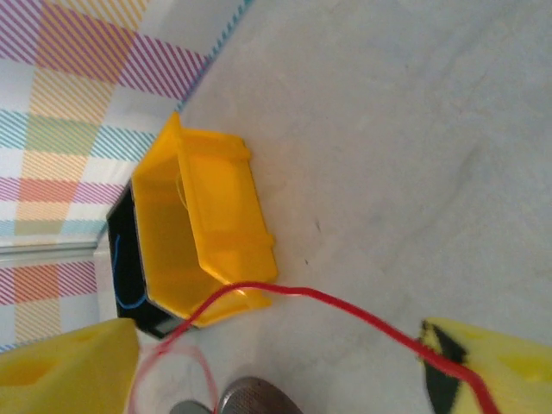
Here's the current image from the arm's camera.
1. Which way should I jog the tool to line it up with the adjoining black bin at (x=152, y=319), left or right?
Left
2. Is the gripper going to be short of the adjoining black bin at (x=152, y=319) even after moving 4.3 inches in the direction it points? Write 1 for yes and 0 for no.
1
3. Left or right of the claw is the yellow bin at (x=205, y=241)?
Left
4. How far does the TCP still need to travel forward to reach the level of the yellow bin at (x=205, y=241)? A rough figure will do. Say it as you would aloud.
Six inches
